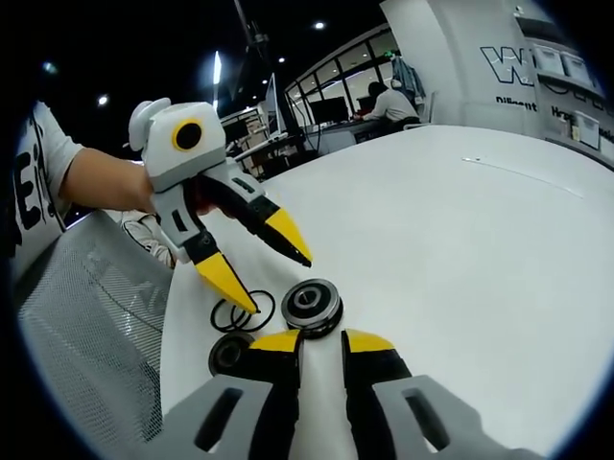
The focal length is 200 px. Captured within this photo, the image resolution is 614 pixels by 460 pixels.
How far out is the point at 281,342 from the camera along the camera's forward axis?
0.284ft

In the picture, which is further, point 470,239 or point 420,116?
point 420,116

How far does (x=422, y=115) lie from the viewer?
175.2cm

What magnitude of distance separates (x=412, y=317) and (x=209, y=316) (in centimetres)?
18.1

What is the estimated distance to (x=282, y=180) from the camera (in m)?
0.544

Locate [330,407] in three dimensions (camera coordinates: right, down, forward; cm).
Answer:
(0.8, 9.5, 8.1)

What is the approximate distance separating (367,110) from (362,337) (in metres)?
2.509

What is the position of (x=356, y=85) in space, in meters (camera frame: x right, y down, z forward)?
(0.774, -2.871, 3.061)

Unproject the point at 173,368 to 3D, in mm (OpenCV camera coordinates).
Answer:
(-130, 122, 119)

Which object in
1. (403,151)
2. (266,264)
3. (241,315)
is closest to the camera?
(241,315)

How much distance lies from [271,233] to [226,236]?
0.212m

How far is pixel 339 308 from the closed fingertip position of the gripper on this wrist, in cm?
1.8

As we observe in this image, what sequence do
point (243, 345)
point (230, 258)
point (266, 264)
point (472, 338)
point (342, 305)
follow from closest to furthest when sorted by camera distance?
point (472, 338) < point (243, 345) < point (342, 305) < point (266, 264) < point (230, 258)

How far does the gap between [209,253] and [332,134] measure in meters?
2.288

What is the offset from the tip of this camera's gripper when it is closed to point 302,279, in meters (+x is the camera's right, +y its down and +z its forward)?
(-0.016, -0.022, 0.056)

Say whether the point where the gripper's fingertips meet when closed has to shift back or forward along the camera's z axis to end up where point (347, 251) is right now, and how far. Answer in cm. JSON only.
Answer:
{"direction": "forward", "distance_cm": 7.1}

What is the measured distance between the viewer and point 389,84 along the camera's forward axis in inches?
99.50

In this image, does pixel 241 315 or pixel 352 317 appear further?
pixel 241 315

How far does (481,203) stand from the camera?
187mm

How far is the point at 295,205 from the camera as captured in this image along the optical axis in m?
0.346

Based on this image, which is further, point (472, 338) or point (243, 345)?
point (243, 345)

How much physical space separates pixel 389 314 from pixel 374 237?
9.6 cm

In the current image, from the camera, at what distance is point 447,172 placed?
286 mm

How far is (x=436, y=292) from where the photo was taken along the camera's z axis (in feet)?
0.403

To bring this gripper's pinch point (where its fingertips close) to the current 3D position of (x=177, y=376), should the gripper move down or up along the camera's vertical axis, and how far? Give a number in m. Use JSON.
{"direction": "down", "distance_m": 0.061}

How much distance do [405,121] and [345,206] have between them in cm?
191.6

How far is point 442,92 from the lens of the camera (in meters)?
1.400
